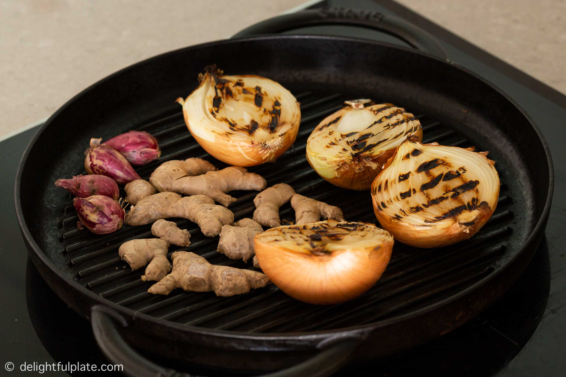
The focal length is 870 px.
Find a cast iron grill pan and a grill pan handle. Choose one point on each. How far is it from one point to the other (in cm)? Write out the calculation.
Cast iron grill pan: at (271, 302), depth ≈ 50.6 cm
Grill pan handle: at (347, 20), depth ≈ 68.8 cm
Gap across the image ≈ 20.9 cm
Depth gap = 68.8 - 50.6 = 18.2 cm
Distance = √(gap across the image² + depth gap²) = √(20.9² + 18.2²) = 27.7 cm
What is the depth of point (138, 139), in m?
0.609
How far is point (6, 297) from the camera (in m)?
0.533
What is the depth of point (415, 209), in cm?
51.2
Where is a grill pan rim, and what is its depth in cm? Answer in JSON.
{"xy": [279, 336], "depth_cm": 44.7}
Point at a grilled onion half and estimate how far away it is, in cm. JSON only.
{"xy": [324, 259], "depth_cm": 46.2}
